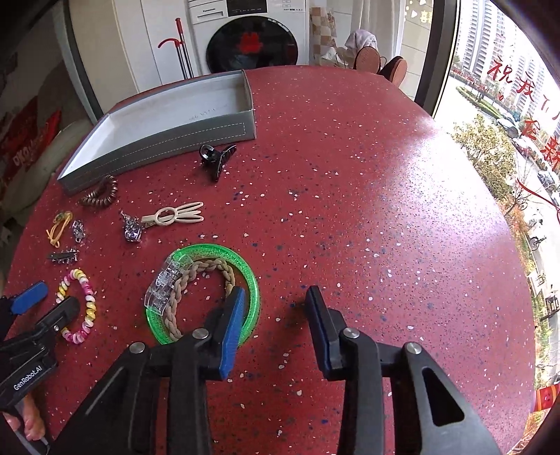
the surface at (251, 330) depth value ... 11.8 cm.
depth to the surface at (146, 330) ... 11.8 cm.
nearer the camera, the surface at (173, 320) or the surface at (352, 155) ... The surface at (173, 320).
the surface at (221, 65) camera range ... 87.4 cm.
